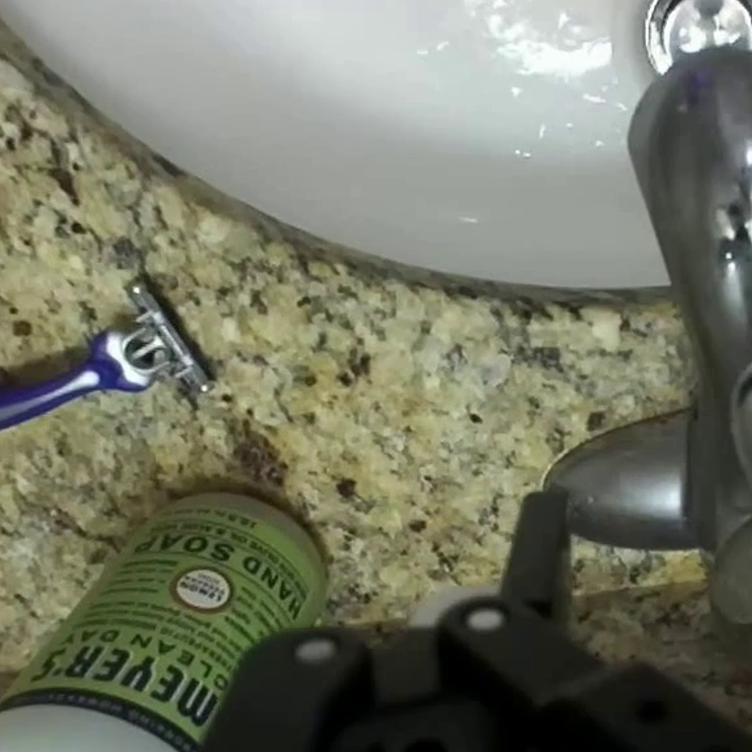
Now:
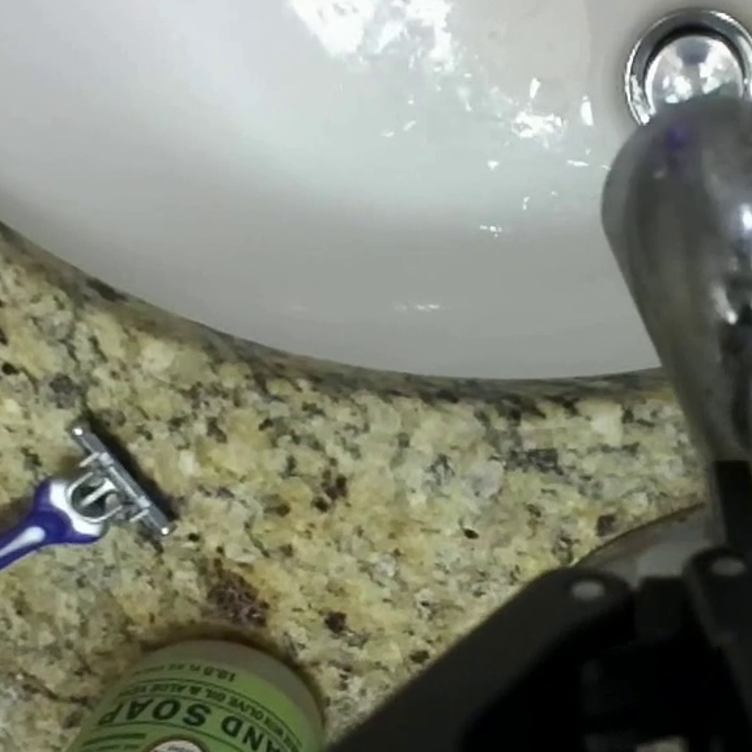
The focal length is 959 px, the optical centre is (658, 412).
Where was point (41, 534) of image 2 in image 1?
[96, 379]
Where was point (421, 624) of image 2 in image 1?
[423, 496]
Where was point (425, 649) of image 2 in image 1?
[423, 519]
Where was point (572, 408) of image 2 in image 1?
[576, 313]
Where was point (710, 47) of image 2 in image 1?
[726, 3]
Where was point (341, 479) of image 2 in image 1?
[366, 357]
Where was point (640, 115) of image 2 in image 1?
[656, 59]
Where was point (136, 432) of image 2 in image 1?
[186, 297]
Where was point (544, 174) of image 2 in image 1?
[562, 106]
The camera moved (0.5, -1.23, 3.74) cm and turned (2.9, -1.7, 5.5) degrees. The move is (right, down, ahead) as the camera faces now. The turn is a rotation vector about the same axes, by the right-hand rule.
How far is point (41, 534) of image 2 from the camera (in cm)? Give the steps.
In image 1: (96, 379)
Lens distortion: small
With the camera's turn undone = (96, 379) rotated by (-2.9, 1.7, -5.5) degrees = (135, 479)
Parallax in x = 135 - 41 = 94 px
Pixels from centre = 135 - 658 = -523 px
Depth = (focal length * move right - pixels from centre * move ahead) / parallax = (959 * 0.5 - (-523) * 3.74) / 94 = (479.5 - (-1956.02)) / 94 = 2435.52 / 94 = 25.9 cm
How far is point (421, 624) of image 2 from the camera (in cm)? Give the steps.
In image 1: (423, 496)
Lens distortion: small
With the camera's turn undone = (423, 496) rotated by (-2.9, 1.7, -5.5) degrees = (463, 565)
Parallax in y = 565 - 624 = -59 px
Pixels from centre = 565 - 412 = 153 px
Depth = (focal length * move down - pixels from centre * move ahead) / parallax = (959 * (-1.23) - 153 * 3.74) / (-59) = (-1179.57 - 572.22) / (-59) = -1751.79 / (-59) = 29.7 cm
